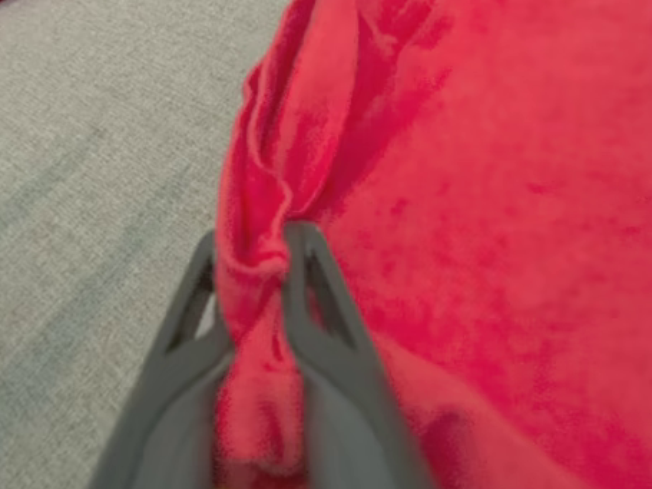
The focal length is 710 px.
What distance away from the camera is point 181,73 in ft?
0.854

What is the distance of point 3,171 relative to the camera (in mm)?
257

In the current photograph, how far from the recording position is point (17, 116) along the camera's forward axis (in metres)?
0.277

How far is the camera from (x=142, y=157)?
0.237m

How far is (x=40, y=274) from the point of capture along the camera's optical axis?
220mm

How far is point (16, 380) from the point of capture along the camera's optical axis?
200 millimetres

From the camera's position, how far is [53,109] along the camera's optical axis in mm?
271

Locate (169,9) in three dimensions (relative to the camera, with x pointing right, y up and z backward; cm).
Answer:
(-6.6, 10.0, -29.1)

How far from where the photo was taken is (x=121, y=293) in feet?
0.675

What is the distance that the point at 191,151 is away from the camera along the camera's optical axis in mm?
232

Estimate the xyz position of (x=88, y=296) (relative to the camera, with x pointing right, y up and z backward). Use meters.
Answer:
(-0.071, -0.016, -0.209)
